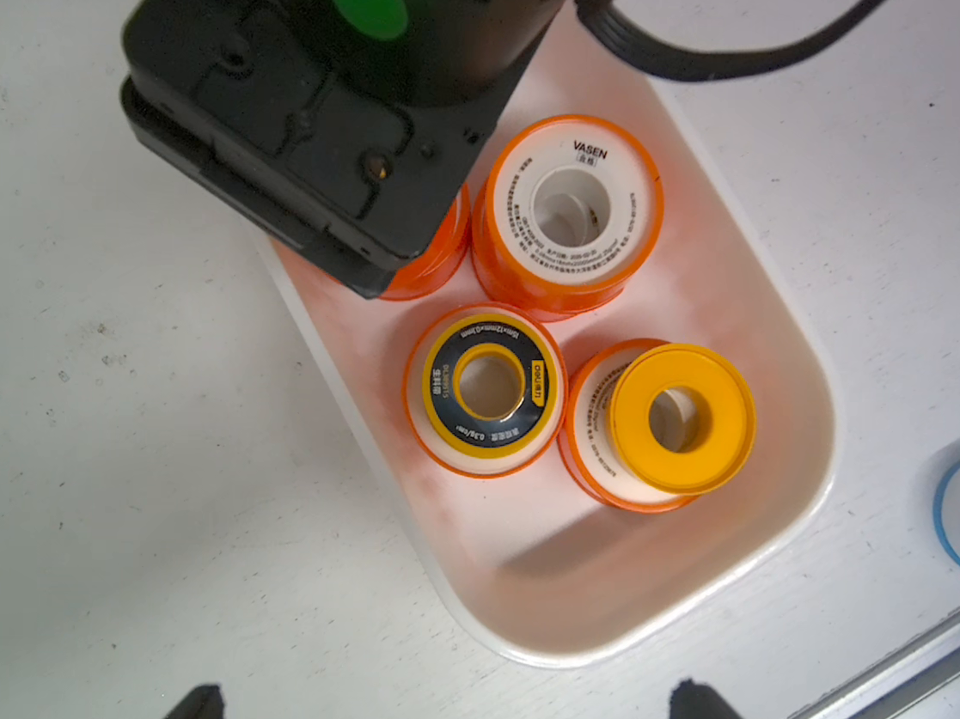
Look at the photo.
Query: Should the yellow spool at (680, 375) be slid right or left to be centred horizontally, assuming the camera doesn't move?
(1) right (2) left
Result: (2)
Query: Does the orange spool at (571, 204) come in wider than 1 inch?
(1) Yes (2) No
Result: (1)
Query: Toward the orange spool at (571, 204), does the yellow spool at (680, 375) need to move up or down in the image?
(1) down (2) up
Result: (2)
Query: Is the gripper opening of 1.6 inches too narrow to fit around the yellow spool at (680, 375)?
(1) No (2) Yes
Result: (2)
